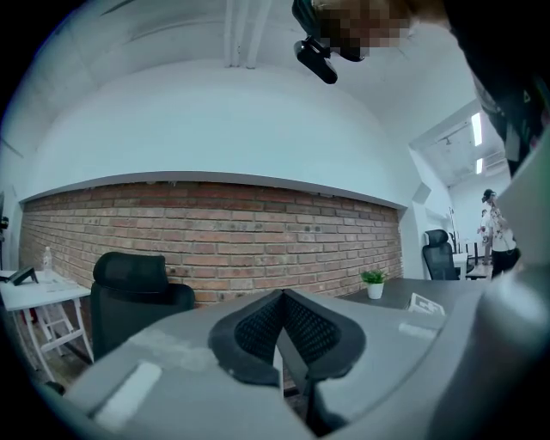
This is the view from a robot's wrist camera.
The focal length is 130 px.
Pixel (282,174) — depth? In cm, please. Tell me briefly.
From where the picture was taken, pixel (282,174) is about 60.8cm away.
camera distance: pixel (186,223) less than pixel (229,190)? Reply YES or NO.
YES
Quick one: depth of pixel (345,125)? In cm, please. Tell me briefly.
The estimated depth of pixel (345,125) from the camera is 88.8cm.
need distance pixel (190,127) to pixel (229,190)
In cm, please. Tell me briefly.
A string stretched from pixel (190,127) to pixel (229,190) would measure 41.9cm.
